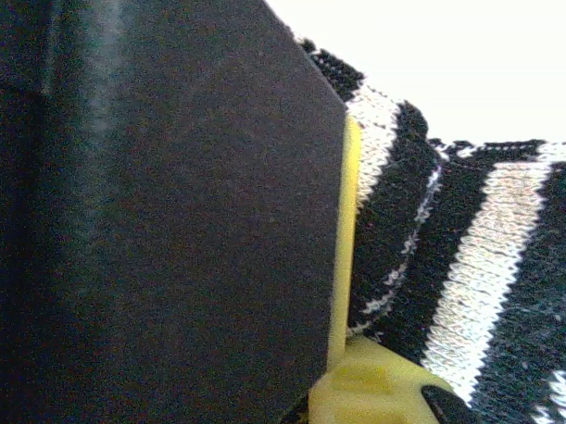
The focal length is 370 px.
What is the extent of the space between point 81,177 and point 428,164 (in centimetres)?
7.8

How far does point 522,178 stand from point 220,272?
71 millimetres

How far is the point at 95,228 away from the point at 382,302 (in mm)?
73

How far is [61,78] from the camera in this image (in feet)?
0.11

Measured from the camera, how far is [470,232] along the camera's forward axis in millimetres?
82

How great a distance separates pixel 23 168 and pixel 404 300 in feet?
0.27

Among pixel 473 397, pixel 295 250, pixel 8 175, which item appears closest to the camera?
pixel 8 175

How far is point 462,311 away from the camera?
7.9cm

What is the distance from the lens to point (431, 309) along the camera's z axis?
8.4cm

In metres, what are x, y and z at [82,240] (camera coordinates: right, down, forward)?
(-0.017, 0.002, 0.031)

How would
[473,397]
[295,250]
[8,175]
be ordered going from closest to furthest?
[8,175]
[295,250]
[473,397]

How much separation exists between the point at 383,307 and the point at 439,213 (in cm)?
2.7

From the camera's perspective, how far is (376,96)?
9.5cm

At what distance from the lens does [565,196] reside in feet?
0.23

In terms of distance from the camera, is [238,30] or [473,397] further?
[473,397]

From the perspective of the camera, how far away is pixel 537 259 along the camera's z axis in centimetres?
7.2

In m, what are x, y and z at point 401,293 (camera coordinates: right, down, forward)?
(0.030, 0.020, 0.091)

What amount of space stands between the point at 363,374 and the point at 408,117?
0.200 ft

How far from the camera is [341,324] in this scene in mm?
68

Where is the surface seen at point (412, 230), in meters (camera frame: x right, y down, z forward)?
(0.032, 0.004, 0.089)

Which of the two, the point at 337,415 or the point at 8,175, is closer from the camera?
the point at 8,175

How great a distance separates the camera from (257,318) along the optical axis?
1.94 inches

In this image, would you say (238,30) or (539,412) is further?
(539,412)
